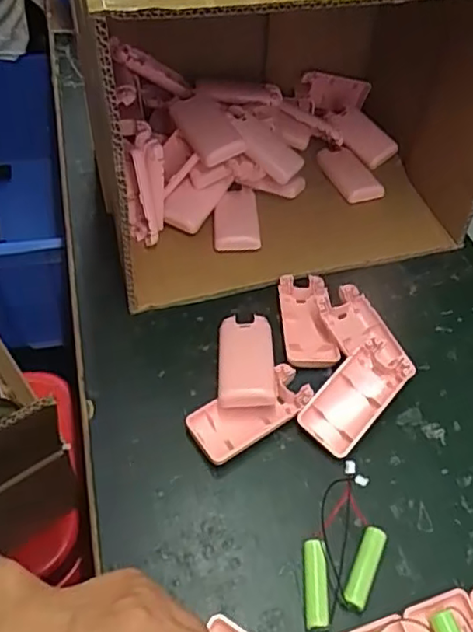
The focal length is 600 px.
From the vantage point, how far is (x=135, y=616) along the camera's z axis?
0.313 meters

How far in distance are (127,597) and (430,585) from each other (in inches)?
7.90

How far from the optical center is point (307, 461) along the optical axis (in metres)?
0.452

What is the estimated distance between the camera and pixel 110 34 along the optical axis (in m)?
0.594

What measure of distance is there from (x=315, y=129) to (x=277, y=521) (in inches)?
17.05

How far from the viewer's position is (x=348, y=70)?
70.5cm

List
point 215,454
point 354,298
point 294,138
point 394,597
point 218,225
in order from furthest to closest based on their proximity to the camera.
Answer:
point 294,138 → point 218,225 → point 354,298 → point 215,454 → point 394,597

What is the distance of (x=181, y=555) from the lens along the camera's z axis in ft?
1.360

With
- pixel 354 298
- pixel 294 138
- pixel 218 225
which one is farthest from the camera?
pixel 294 138

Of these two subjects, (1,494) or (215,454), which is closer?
(215,454)

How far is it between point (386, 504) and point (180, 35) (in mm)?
507

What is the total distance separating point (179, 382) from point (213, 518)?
0.111 metres

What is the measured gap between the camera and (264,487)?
0.441 meters

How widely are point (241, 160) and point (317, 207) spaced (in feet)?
0.346

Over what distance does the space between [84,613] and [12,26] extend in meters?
1.025

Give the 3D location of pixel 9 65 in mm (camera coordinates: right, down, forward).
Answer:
(-391, -431, 1014)

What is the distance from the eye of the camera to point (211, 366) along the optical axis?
506mm

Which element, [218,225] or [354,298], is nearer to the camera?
[354,298]

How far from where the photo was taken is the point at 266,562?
0.413 m

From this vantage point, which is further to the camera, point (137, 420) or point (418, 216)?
point (418, 216)

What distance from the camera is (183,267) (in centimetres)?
59.8

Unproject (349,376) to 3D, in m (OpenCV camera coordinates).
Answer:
(0.089, 0.047, 0.478)

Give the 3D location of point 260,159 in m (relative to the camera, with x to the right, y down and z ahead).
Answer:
(0.024, -0.154, 0.577)
